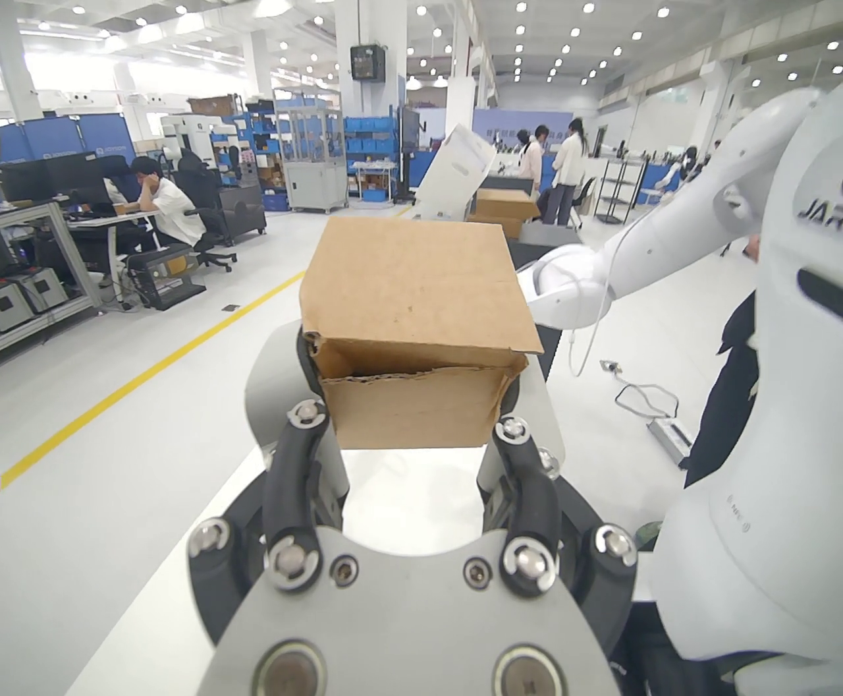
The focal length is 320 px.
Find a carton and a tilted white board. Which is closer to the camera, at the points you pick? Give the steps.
Carton: pixel (415, 297), depth ≈ 10.7 cm
Tilted white board: pixel (461, 165), depth ≈ 115.8 cm
Comparison: 10.7 < 115.8
Closer to the camera: carton
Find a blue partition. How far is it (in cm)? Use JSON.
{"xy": [99, 134], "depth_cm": 415.4}
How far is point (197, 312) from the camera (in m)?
2.596
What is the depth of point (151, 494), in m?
1.241
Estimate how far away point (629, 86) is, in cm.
603.0
